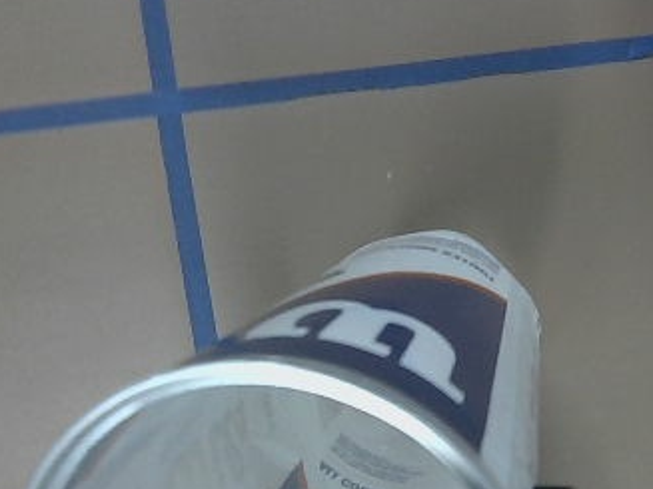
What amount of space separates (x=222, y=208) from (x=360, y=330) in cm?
24.6

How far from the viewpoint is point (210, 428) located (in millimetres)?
193

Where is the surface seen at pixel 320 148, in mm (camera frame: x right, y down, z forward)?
(-2, -39, 391)

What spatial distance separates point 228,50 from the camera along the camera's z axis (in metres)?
0.393

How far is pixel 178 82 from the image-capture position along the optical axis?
394mm

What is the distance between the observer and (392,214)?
39.0cm

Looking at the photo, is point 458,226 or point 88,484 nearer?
point 88,484

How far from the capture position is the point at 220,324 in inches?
15.43

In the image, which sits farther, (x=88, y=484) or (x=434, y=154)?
(x=434, y=154)

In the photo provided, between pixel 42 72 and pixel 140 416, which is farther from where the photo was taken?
pixel 42 72

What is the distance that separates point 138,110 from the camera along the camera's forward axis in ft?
1.293

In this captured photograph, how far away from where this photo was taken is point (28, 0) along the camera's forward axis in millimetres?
396

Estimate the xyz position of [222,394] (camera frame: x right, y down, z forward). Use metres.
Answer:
(-0.021, 0.030, 0.191)

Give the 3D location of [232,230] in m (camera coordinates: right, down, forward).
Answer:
(-0.038, -0.005, 0.392)

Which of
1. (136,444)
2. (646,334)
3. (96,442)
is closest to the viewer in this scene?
(96,442)

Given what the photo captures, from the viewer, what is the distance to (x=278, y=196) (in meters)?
0.392

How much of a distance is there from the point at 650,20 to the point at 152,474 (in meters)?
0.299

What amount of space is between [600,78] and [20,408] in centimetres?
27.4

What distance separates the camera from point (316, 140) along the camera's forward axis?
1.284 feet

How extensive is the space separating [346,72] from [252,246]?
3.18 inches

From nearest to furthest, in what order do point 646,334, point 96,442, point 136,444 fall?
point 96,442
point 136,444
point 646,334

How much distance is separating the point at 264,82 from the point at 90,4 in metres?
0.074
